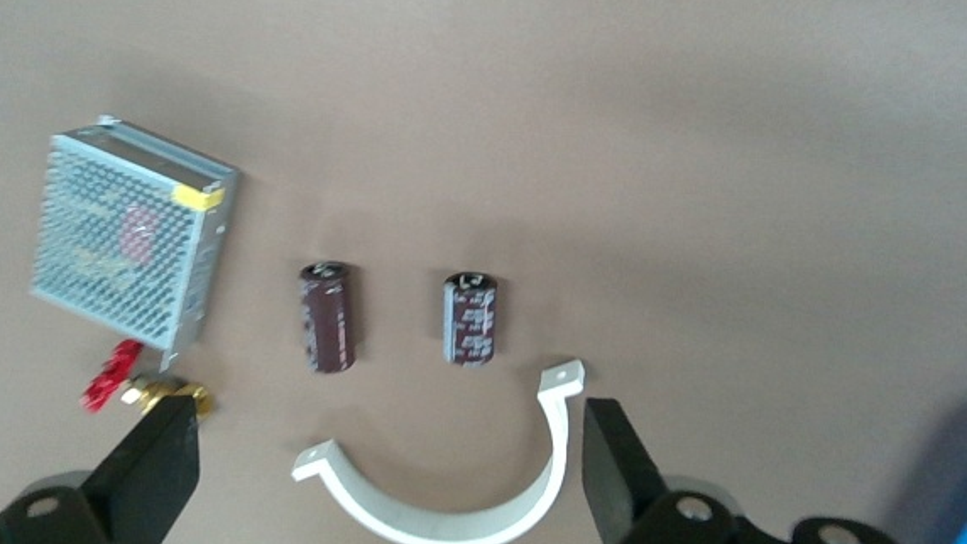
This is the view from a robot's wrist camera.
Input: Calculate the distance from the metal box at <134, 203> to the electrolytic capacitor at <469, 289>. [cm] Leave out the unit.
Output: 20.0
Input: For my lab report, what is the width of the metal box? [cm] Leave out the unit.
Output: 10.7
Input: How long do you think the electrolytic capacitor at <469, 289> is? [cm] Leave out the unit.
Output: 5.2
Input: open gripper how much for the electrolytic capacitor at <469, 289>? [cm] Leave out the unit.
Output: 2.7
